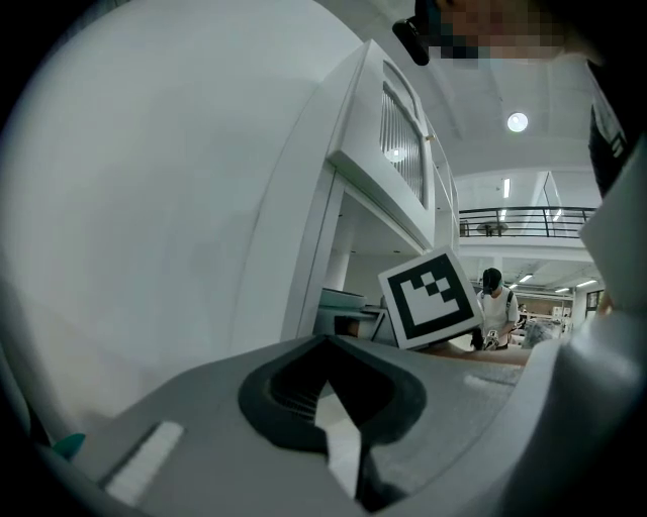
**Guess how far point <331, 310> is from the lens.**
Around 147mm

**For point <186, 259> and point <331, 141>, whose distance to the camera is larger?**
Point <186, 259>

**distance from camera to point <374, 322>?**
Around 130mm

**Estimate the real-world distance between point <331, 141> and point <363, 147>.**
Around 37mm

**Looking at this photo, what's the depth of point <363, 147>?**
Around 134mm

